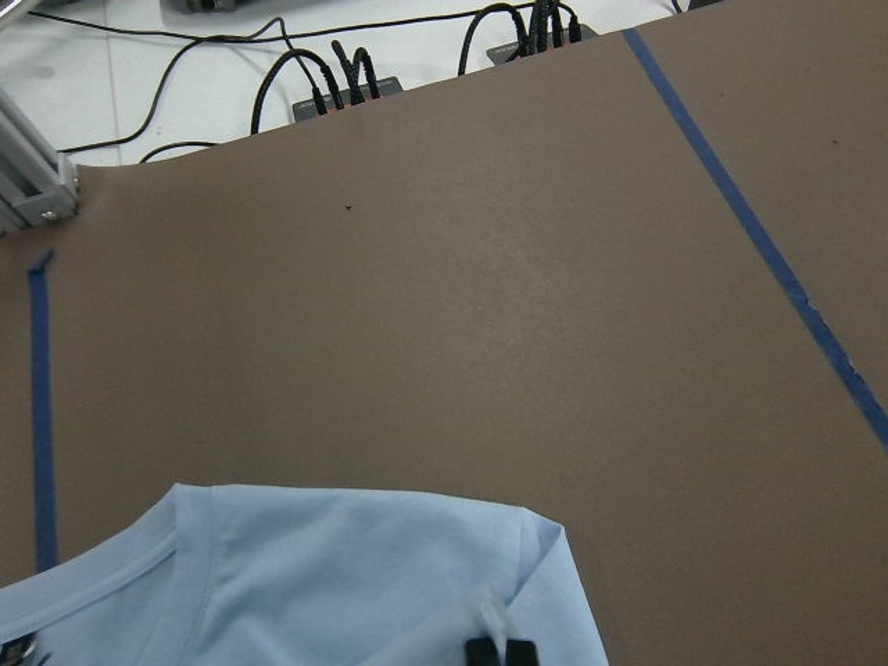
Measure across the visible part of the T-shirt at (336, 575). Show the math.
True size ≈ 25.1 cm
Edge pixels: (38, 575), (576, 575)
Size in pixels = 576 − 38 = 538 px
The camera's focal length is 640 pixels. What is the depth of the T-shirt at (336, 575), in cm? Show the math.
Depth = focal length × true size ÷ size in pixels = 640 × 25.1 ÷ 538 = 29.9 cm
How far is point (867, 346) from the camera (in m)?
0.33
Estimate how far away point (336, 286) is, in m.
0.36
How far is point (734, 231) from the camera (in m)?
0.36
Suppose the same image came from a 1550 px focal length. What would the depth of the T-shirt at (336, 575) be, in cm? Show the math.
Depth = focal length × true size ÷ size in pixels = 1550 × 25.1 ÷ 538 = 72.3 cm
